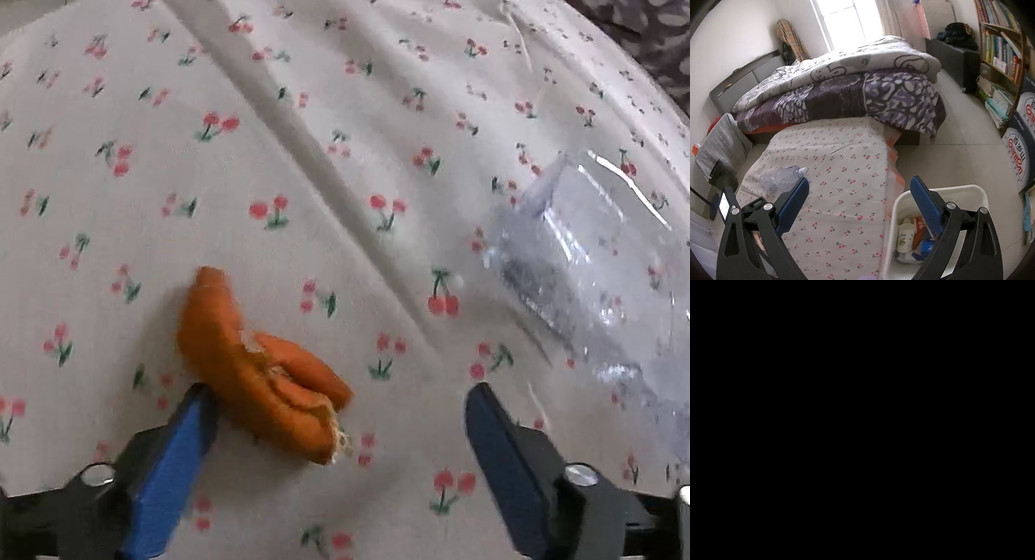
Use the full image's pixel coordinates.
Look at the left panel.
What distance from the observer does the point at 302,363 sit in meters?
0.113

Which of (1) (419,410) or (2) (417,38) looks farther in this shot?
(2) (417,38)

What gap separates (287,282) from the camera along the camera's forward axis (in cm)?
13.6

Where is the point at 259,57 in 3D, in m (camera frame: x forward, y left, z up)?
(0.168, 0.038, 0.100)

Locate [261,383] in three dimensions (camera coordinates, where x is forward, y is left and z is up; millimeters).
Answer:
(105, 21, -26)

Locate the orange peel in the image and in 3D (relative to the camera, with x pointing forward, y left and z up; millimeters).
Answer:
(252, 368), at (105, 24, -23)

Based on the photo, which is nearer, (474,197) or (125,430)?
(125,430)

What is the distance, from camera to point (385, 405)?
127mm

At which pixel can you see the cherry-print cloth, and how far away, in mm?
[70,221], 128 mm

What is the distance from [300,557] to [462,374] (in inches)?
3.07

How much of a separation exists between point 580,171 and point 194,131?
18.2 cm

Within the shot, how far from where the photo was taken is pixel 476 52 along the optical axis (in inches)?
8.08

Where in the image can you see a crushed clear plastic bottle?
(635,303)

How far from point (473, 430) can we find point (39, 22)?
0.948 feet

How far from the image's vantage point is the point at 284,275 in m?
0.137

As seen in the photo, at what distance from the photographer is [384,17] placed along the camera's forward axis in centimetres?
19.7

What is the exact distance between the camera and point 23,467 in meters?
0.094

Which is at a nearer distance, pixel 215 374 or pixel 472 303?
pixel 215 374

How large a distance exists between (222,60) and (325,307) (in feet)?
0.401

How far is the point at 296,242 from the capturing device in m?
0.142
